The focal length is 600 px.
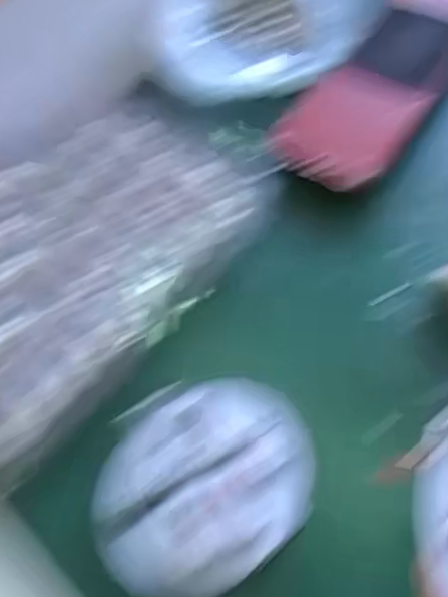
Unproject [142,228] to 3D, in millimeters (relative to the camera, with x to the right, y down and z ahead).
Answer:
(-57, -49, 419)

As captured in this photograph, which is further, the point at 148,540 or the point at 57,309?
the point at 57,309

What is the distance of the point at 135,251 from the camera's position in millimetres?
413

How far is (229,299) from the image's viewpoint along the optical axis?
15.86 inches

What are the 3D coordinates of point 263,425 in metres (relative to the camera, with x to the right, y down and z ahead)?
(0.022, 0.072, 0.343)

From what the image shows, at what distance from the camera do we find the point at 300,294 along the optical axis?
0.400m

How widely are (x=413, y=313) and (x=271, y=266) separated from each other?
0.323 feet

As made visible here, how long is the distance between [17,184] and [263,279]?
0.643 ft

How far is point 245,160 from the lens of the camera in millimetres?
431

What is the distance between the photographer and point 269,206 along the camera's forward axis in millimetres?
408

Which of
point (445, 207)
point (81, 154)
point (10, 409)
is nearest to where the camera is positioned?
point (10, 409)

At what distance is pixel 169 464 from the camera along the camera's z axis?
340mm

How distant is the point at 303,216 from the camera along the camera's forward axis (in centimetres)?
40.4

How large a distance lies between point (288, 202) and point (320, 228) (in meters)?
0.029

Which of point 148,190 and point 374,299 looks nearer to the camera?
point 374,299

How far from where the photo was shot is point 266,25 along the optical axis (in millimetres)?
515

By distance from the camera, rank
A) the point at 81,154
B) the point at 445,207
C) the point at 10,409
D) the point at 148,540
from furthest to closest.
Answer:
the point at 81,154, the point at 445,207, the point at 10,409, the point at 148,540

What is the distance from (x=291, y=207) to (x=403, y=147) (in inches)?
3.76

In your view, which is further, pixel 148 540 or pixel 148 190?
pixel 148 190

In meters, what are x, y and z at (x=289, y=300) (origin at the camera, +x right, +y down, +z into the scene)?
(0.044, 0.001, 0.401)

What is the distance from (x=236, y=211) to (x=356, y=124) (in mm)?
114

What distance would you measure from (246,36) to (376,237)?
0.236 meters

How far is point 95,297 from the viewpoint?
399 mm
